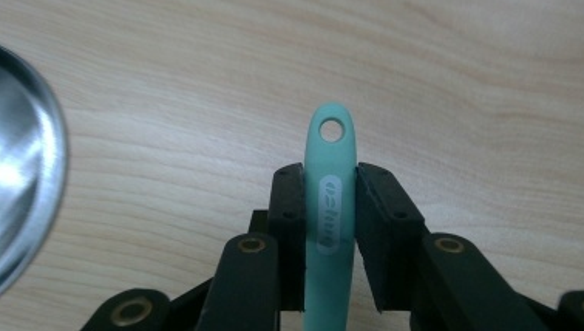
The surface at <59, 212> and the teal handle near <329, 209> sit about 13.2 cm from each other.
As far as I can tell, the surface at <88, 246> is 15.3 cm from the camera.
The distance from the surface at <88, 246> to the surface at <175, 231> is 4.0 cm.
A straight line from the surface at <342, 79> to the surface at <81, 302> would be 15.5 cm long.
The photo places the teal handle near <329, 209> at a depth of 9.9 cm.
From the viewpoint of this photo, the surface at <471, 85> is 15.6 cm away.
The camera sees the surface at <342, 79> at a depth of 16.1 cm.
